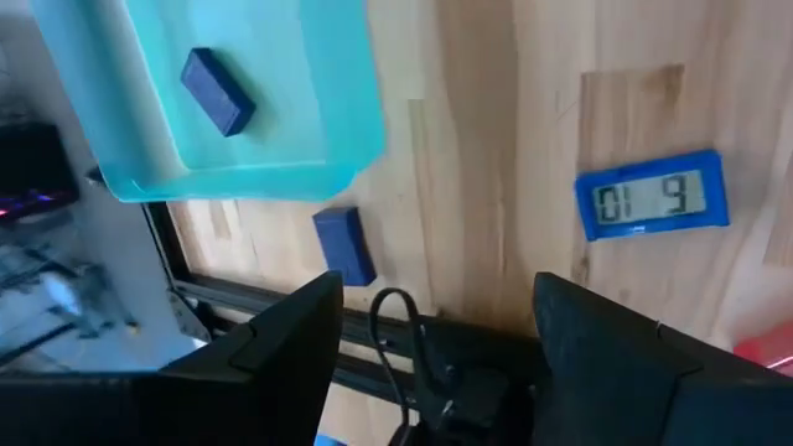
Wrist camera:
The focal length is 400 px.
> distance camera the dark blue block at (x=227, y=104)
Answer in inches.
About 12.1 inches
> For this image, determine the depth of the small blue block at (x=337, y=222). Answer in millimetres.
About 305 millimetres
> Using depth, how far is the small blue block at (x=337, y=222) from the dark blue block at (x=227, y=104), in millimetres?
About 125 millimetres
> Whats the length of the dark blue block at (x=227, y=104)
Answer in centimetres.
About 6.5 centimetres
